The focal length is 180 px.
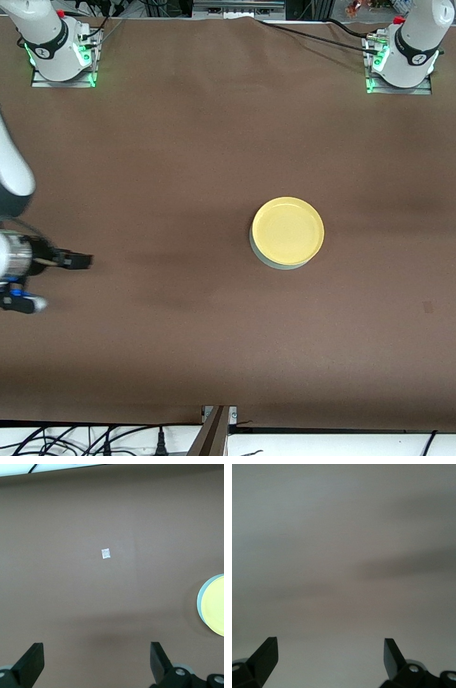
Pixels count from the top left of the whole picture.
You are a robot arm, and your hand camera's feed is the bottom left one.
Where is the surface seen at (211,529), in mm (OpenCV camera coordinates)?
(303, -141, 552)

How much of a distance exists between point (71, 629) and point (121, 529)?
35.2 cm

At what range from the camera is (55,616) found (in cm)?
57.2

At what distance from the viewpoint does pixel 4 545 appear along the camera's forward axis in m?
0.58

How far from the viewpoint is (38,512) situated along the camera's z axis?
1.883 feet

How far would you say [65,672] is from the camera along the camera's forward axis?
0.57 meters

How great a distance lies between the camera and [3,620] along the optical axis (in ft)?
1.90

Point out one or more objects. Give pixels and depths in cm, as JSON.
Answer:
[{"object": "small white scrap", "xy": [105, 554], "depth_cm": 56.5}]

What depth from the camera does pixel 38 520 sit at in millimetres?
574

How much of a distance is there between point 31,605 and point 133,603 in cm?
32.7

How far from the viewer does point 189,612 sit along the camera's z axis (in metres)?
0.56

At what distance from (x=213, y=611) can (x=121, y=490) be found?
0.47 metres

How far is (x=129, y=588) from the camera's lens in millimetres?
563

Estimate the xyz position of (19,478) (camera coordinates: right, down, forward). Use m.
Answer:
(-0.301, -0.313, 0.577)

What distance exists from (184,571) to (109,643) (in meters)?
0.32
